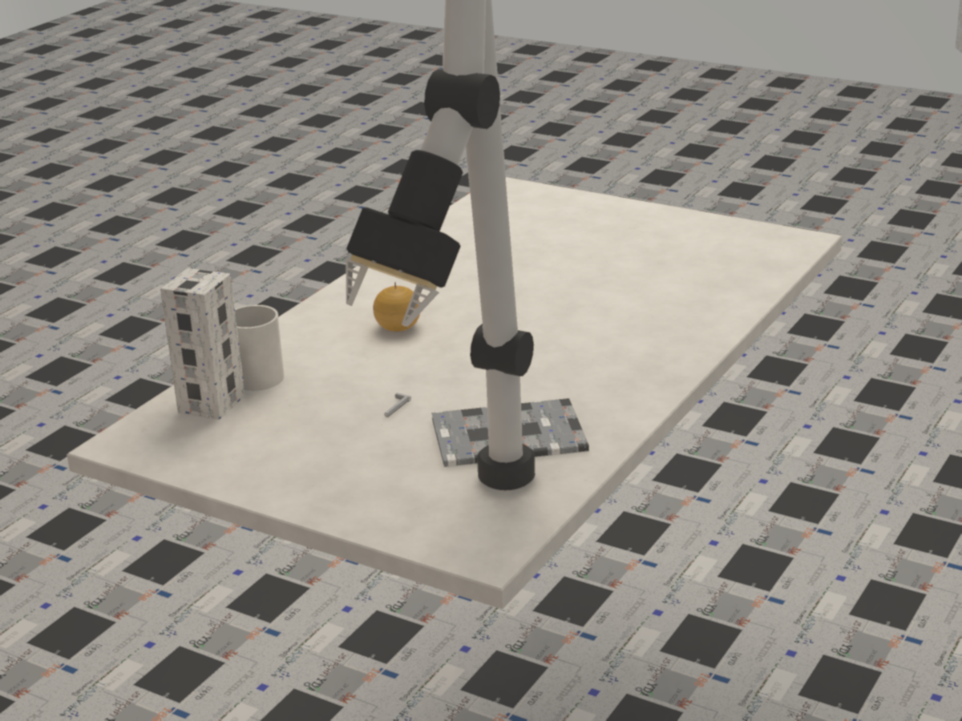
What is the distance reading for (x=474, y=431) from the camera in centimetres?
218.8

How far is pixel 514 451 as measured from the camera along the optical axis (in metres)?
2.058

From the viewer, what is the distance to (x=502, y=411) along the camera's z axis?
2.028m

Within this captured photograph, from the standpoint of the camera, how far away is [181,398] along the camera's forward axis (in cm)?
227.0

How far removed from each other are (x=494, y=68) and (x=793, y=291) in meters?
0.952

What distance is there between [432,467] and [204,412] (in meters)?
0.360

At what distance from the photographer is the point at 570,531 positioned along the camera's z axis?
6.601 ft

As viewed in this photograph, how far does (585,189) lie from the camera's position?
5.534 m

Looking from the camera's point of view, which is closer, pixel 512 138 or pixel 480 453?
pixel 480 453

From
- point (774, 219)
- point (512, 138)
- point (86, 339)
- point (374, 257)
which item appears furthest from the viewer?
point (512, 138)

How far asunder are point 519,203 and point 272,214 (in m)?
2.617

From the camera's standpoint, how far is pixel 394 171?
18.915ft

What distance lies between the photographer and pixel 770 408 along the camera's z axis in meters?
4.120

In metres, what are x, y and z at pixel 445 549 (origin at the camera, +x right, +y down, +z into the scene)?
(-0.043, 0.229, 1.954)

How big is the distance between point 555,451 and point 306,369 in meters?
0.449

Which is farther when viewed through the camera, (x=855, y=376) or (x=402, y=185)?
(x=855, y=376)

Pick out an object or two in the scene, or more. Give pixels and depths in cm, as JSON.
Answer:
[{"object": "box", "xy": [203, 343], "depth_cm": 221.1}, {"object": "book", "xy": [539, 431], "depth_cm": 218.1}]

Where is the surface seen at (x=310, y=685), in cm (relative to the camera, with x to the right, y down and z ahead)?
(-33.9, 64.6, 319.7)
